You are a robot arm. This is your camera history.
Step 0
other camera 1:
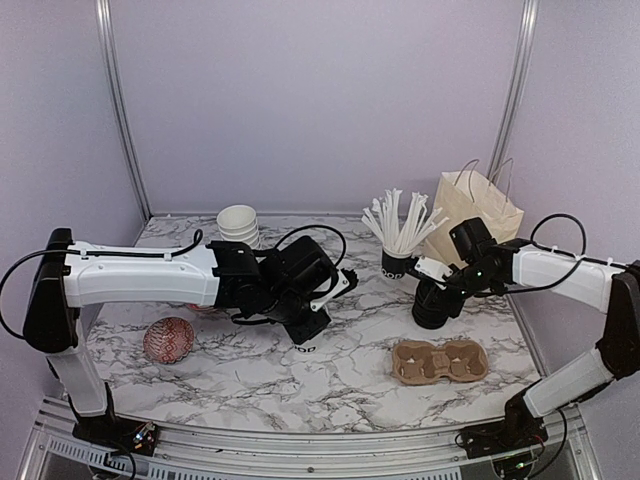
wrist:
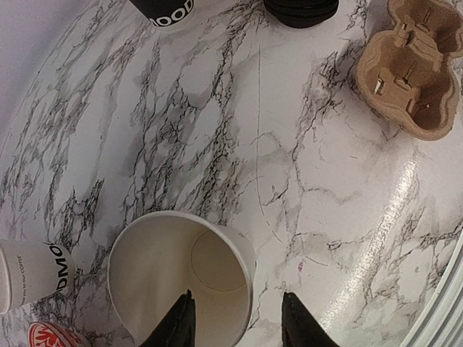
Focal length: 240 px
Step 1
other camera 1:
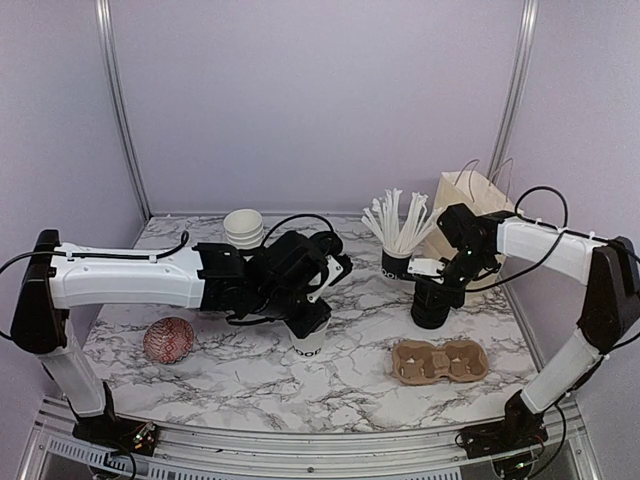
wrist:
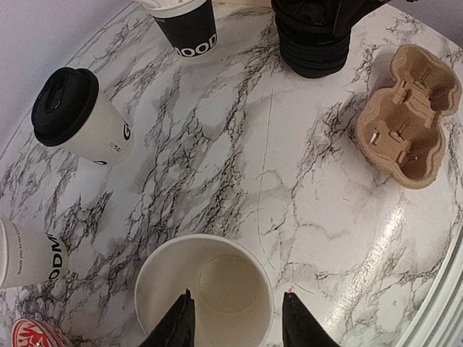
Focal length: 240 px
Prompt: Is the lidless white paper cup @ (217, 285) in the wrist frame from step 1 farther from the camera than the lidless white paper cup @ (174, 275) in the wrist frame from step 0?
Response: yes

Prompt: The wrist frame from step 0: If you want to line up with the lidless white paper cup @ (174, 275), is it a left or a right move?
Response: left

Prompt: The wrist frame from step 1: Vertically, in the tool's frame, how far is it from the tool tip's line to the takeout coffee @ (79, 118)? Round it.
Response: up by 2 inches

